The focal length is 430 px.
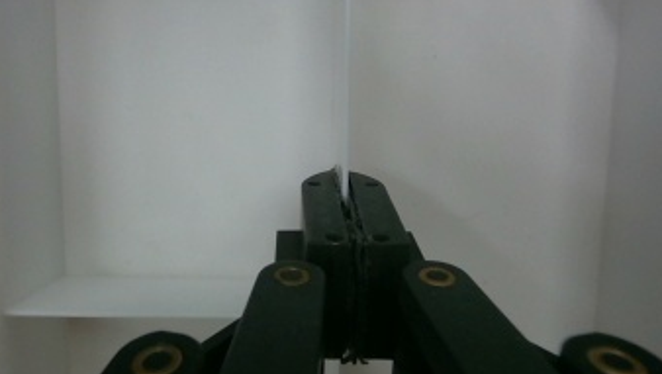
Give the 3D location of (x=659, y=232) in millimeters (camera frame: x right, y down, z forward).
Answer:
(125, 17, 171)

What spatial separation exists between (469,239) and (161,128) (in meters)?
0.138

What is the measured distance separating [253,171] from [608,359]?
0.449 feet

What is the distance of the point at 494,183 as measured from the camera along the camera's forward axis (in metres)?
0.186

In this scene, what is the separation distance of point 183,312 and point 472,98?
0.463 feet

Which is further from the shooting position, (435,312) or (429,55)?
(429,55)

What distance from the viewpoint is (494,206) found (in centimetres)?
18.6

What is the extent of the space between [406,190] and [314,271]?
0.361 feet

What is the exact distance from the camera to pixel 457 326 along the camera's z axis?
67mm

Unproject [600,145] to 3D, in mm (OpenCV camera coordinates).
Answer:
(115, -18, 189)

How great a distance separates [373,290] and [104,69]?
0.147m

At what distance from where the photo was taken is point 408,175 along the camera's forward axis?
18.2 centimetres

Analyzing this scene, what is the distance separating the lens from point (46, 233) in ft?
0.522

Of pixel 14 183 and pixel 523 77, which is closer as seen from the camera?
pixel 14 183

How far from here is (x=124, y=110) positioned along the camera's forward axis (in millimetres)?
169

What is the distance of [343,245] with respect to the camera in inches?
3.38

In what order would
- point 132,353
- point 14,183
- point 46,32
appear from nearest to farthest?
point 132,353, point 14,183, point 46,32

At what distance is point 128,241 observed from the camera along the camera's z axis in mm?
172

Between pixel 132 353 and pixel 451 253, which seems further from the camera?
pixel 451 253

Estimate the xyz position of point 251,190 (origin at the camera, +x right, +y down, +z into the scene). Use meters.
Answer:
(-0.033, 0.002, 0.176)

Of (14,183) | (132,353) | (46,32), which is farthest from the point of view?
(46,32)

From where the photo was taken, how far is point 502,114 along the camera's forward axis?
18.4 centimetres

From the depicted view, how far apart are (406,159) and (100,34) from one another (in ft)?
0.447
